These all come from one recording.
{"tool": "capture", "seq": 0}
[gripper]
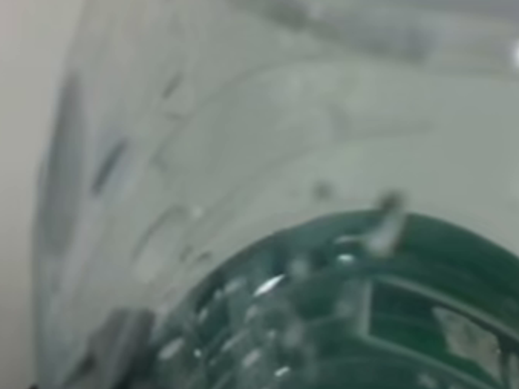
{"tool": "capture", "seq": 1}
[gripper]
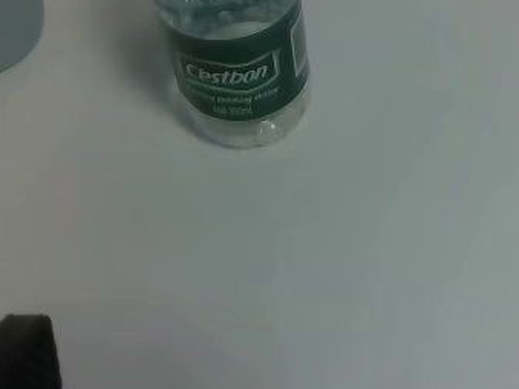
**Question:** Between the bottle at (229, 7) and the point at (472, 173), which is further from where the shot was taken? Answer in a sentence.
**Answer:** That's the point at (472, 173).

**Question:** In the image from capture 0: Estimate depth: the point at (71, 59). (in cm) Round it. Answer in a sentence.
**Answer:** It's roughly 32 cm from the lens.

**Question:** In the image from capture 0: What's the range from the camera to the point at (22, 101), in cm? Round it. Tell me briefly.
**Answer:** Approximately 31 cm.

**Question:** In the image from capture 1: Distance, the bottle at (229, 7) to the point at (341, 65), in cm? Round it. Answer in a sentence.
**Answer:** The distance is about 12 cm.

